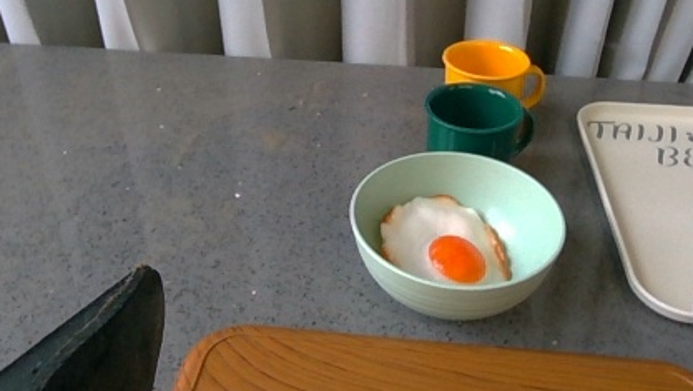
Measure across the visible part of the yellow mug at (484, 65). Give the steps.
Actual size: about 9.9 cm
Opposite edges: (443, 52), (543, 84)
Size in the image = sqrt((543 - 443)^2 + (84 - 52)^2) = 105 px
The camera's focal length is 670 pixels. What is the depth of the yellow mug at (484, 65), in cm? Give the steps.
Depth = focal length * actual size / size in the image = 670 * 9.9 / 105 = 63.2 cm
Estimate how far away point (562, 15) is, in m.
0.687
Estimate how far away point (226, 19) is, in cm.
71.0
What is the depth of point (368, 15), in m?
0.686
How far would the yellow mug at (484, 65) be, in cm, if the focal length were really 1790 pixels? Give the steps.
Depth = focal length * actual size / size in the image = 1790 * 9.9 / 105 = 168.8 cm
